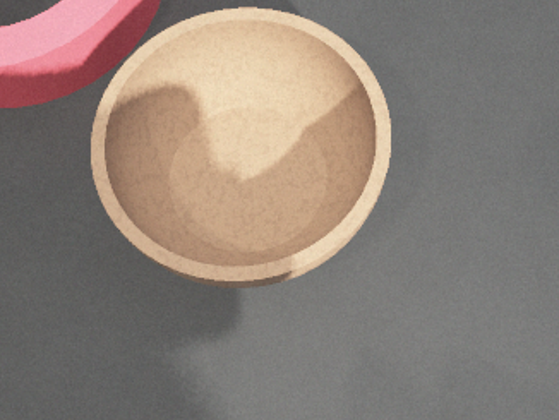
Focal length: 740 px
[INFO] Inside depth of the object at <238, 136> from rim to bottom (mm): 27
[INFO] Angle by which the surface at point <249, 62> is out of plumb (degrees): 29
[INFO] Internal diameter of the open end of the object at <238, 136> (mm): 74
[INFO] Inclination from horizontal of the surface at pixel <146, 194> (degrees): 52
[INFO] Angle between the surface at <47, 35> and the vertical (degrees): 90
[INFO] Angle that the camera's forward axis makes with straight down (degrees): 22
